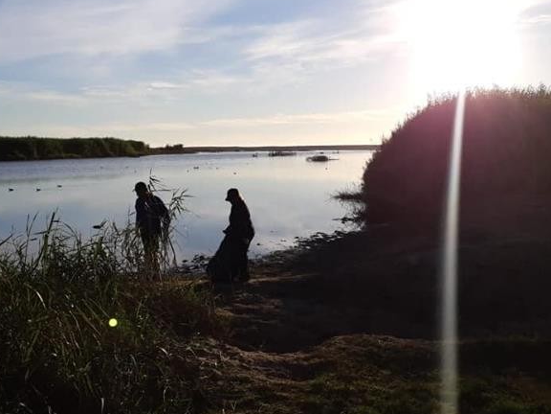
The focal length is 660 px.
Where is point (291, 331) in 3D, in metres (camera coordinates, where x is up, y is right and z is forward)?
(-1.63, 0.21, 8.80)

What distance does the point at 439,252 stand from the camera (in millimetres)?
13082

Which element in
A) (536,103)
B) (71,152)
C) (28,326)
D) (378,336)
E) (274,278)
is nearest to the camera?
(28,326)

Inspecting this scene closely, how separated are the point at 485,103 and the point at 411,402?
2293 centimetres

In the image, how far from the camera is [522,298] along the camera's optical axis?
1076 centimetres

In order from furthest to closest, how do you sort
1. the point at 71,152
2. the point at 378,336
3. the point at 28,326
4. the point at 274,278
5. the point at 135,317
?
the point at 71,152, the point at 274,278, the point at 378,336, the point at 135,317, the point at 28,326

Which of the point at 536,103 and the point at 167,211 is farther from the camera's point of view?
the point at 536,103

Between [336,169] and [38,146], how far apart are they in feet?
106

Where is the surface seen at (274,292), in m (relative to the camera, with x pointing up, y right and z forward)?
(-1.44, -0.02, 11.24)

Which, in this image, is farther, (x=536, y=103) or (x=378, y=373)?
(x=536, y=103)

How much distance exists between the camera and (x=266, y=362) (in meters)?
7.15

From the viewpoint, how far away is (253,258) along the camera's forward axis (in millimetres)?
16827

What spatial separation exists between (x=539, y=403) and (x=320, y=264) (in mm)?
9875

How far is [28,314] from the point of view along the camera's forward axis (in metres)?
5.36

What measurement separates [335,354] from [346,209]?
71.6 feet

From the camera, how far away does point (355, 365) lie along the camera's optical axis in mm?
7048

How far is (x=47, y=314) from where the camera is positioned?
538cm

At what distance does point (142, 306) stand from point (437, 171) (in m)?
21.8

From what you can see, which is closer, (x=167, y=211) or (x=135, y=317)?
(x=135, y=317)

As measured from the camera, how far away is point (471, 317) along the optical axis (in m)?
10.1

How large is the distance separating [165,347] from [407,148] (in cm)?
2450

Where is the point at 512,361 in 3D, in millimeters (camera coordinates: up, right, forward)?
(-1697, 2603, 7269)

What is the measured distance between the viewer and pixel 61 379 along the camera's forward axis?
5.10 m
